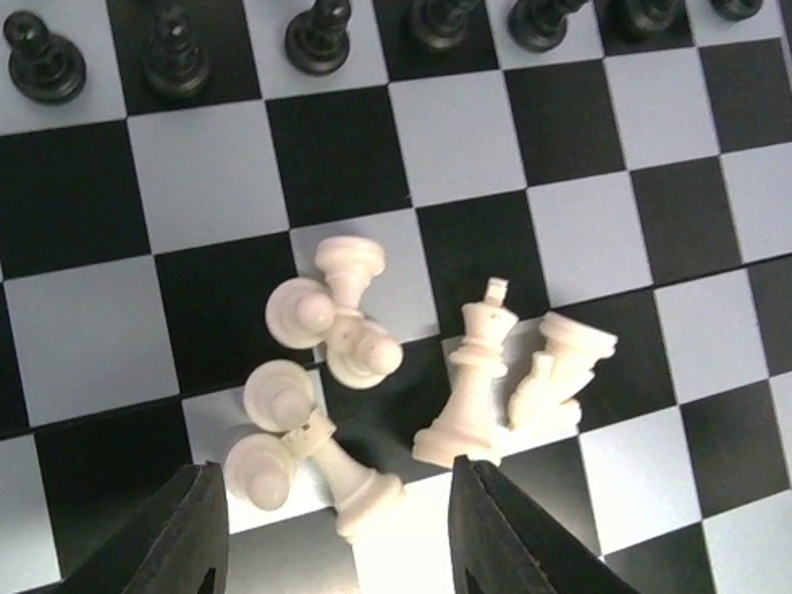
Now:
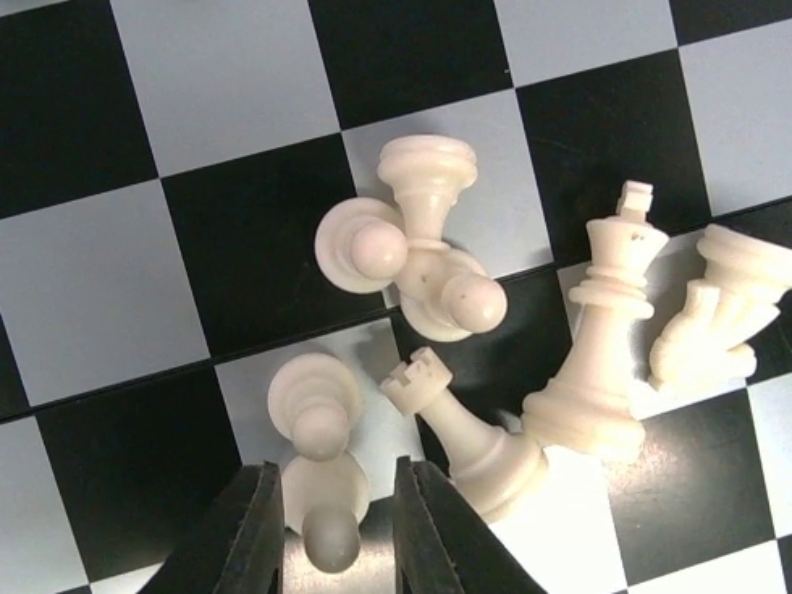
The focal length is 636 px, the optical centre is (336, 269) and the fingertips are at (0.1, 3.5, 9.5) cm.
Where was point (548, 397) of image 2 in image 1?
[433, 431]
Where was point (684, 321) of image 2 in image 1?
[530, 381]
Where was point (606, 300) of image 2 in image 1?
[474, 360]
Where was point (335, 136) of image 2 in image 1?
[284, 233]
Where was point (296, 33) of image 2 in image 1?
[262, 158]
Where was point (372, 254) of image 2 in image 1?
[310, 314]
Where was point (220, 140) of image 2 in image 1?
[200, 230]
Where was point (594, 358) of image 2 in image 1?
[464, 402]
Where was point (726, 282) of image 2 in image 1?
[557, 352]
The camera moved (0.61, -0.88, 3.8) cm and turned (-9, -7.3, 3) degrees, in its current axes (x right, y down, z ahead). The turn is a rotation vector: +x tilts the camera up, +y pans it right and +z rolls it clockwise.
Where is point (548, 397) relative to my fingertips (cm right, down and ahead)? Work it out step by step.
In image 1: (433, 431)
Lens distortion: small
With the camera's turn undone = (433, 431) rotated by (9, 7.3, -3) degrees = (520, 323)
Parallax in y = 323 − 397 = -74 px
Pixels from centre = 323 − 269 = 54 px
Depth = (focal length × move down − pixels from centre × move ahead) ÷ parallax = (636 × (-0.88) − 54 × 3.8) ÷ (-74) = (-559.68 − 205.2) ÷ (-74) = -764.88 ÷ (-74) = 10.3 cm
Right of the camera = (x − centre x) × depth ÷ focal length = (548 − 336) × 10.3 ÷ 636 = 3.4 cm
Down from the camera = (y − centre y) × depth ÷ focal length = (397 − 269) × 10.3 ÷ 636 = 2.1 cm
From the fingertips = (right, down, depth) − fingertips = (3.4, 2.1, 10.3) − (0.1, 3.5, 9.5) = (3.3, -1.4, 0.8) cm
Is that point where the fingertips would close? maybe
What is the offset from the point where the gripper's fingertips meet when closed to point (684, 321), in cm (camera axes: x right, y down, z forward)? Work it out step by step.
In image 1: (530, 381)
Lens distortion: small
With the camera's turn undone = (530, 381) rotated by (9, 7.3, -3) degrees = (622, 270)
Parallax in x = 622 − 684 = -62 px
Pixels from centre = 622 − 336 = 286 px
Depth = (focal length × move right − pixels from centre × move ahead) ÷ parallax = (636 × 0.61 − 286 × 3.8) ÷ (-62) = (387.96 − 1086.8) ÷ (-62) = -698.84 ÷ (-62) = 11.3 cm
Right of the camera = (x − centre x) × depth ÷ focal length = (684 − 336) × 11.3 ÷ 636 = 6.2 cm
Down from the camera = (y − centre y) × depth ÷ focal length = (321 − 269) × 11.3 ÷ 636 = 0.9 cm
From the fingertips = (right, down, depth) − fingertips = (6.2, 0.9, 11.3) − (0.1, 3.5, 9.5) = (6.1, -2.6, 1.8) cm
Is that point where the fingertips would close? no
